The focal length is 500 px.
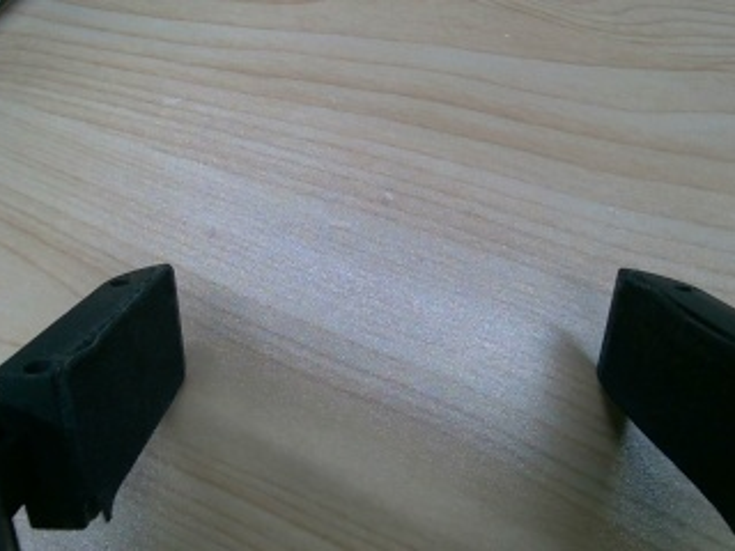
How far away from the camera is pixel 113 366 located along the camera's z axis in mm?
68

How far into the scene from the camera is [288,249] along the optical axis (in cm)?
12.0

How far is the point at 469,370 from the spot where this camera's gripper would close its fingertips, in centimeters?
2.3

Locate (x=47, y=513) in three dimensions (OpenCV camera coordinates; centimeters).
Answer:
(-4.0, 3.0, 6.1)

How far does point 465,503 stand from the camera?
97 millimetres

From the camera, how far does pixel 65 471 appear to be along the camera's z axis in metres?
0.060

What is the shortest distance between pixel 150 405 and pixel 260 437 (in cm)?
3.0

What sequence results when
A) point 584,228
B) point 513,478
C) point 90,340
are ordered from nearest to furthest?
point 90,340, point 513,478, point 584,228

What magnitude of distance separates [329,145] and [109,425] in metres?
0.090

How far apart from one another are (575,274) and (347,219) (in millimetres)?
55

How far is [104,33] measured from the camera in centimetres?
15.4

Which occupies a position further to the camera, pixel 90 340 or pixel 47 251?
pixel 47 251

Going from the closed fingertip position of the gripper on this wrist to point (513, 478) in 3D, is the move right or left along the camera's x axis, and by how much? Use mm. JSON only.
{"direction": "right", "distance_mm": 24}

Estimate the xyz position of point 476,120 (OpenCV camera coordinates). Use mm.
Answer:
(29, -42, 135)

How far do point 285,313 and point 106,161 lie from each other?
0.224 ft

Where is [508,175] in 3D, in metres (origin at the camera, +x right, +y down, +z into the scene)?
(0.036, -0.025, 0.128)

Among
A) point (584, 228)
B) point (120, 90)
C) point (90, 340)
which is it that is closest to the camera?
point (90, 340)

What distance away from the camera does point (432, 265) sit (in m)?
0.118

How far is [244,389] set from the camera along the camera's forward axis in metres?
0.106

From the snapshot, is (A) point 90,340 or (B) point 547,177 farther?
(B) point 547,177

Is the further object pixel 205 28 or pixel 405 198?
pixel 205 28

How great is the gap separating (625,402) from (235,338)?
0.080m

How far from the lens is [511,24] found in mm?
151

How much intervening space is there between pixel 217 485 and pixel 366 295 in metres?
0.051

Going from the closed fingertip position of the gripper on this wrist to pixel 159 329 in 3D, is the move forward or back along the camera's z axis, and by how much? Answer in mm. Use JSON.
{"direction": "back", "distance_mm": 31}

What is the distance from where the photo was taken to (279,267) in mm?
118

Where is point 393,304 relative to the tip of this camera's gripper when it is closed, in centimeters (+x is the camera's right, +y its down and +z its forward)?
(0.1, 0.0, 0.1)
